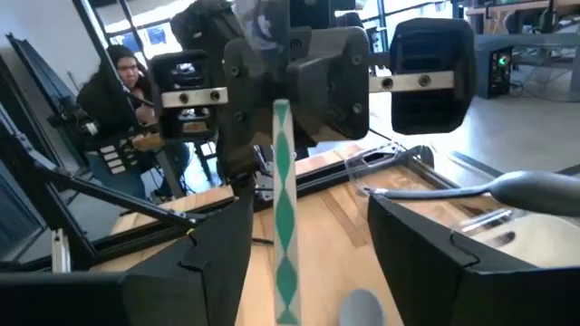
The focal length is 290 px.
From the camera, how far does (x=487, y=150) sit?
7.107 ft

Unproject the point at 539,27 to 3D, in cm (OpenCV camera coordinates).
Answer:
(239.7, -126.7, 279.1)

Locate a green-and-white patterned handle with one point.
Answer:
(284, 226)

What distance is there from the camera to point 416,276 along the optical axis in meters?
0.076

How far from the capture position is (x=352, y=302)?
38.2 cm

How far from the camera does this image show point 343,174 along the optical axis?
0.691 meters

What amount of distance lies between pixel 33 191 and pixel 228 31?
470mm

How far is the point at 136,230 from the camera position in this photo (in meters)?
0.672

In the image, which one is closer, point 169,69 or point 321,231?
point 169,69

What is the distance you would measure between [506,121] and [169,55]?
301.5 centimetres

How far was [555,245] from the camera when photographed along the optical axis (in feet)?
1.145

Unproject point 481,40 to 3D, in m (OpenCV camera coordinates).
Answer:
(2.065, -1.284, 3.122)

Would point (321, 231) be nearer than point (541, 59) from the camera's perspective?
Yes

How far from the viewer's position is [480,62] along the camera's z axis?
2.959 metres

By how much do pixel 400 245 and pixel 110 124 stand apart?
1870 millimetres

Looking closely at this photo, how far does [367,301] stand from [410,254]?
1.135ft

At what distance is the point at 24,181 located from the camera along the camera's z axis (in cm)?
52.0

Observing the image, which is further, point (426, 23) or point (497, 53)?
point (497, 53)
